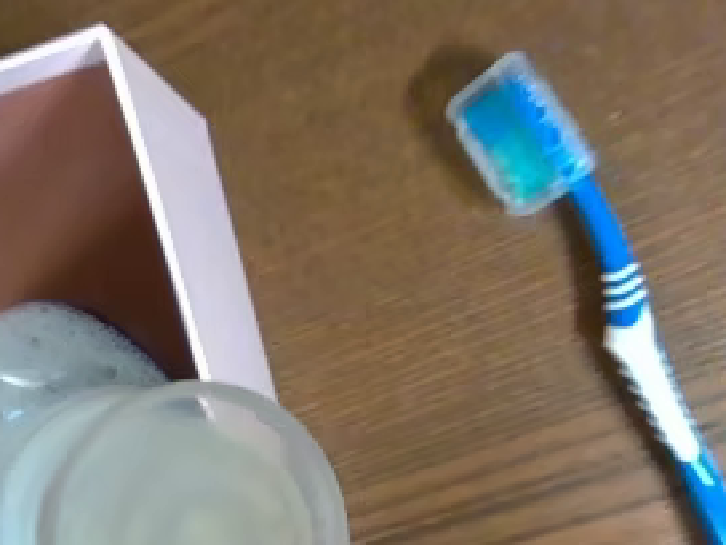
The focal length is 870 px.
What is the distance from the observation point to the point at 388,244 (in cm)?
24.5

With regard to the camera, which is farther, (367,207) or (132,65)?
(367,207)

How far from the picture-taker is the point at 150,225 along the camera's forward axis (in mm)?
245

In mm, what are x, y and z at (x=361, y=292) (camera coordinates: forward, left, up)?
(245, 1, -6)

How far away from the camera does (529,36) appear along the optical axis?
24.4 cm

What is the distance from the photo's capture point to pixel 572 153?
0.228 metres

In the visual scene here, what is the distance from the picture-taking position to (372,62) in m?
0.246

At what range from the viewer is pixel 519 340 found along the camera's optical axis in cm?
24.3

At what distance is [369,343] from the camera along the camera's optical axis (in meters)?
0.244

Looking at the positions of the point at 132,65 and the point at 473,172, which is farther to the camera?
the point at 473,172

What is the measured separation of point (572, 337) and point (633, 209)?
36mm

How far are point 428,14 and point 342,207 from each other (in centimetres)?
5.5

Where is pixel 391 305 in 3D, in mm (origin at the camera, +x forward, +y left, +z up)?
(244, -7, -10)

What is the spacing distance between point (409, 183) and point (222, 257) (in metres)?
0.060

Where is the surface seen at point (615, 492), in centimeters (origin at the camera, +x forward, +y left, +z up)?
(24.2, -6.6, -5.9)

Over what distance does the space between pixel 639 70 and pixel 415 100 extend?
0.056 metres

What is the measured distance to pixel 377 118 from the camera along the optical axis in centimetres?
24.5

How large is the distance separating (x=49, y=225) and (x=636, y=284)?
16.0cm

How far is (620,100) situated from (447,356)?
0.079 m

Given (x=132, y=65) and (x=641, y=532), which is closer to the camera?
(x=132, y=65)

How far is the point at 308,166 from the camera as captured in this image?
0.246 metres
